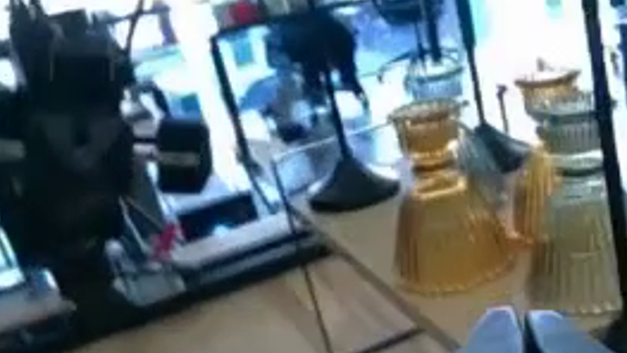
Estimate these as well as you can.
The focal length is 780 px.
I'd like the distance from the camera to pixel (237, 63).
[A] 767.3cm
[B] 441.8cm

[B] 441.8cm

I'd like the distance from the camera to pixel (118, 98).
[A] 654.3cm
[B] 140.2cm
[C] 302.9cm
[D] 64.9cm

[D] 64.9cm

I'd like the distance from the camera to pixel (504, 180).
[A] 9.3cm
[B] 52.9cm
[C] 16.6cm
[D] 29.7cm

[B] 52.9cm

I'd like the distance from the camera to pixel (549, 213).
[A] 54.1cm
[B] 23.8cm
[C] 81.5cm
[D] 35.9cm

[D] 35.9cm

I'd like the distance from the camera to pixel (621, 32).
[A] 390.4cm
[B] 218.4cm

[A] 390.4cm

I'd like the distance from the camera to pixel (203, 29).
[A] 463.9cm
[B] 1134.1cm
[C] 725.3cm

[A] 463.9cm

